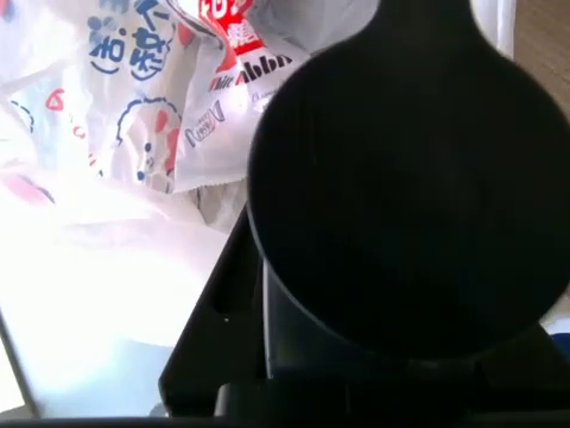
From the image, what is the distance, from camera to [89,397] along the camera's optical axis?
139.1 cm

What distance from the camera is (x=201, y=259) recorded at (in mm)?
189

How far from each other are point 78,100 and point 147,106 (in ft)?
0.15

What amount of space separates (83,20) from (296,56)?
165mm

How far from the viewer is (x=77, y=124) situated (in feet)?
0.90

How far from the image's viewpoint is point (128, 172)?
30.3 cm

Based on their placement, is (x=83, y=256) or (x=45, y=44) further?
(x=45, y=44)

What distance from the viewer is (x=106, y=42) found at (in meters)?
0.28

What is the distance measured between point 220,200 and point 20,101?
0.458 feet

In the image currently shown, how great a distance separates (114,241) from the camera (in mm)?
174

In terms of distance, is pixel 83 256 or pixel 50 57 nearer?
pixel 83 256

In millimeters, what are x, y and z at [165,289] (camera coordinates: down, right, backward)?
(34, -54, -176)

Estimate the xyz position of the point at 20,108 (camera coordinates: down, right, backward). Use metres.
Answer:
(-0.067, -0.169, -0.252)

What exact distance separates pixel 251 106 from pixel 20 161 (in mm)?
149

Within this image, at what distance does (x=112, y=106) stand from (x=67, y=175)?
0.211 ft

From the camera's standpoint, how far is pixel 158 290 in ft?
0.57

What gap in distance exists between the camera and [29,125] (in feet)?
0.83

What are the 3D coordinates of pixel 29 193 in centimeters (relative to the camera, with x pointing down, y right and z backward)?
(-1.2, -14.2, -21.9)

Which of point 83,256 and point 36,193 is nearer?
point 83,256

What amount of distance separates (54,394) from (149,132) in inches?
62.24

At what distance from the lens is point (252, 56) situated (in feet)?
0.62
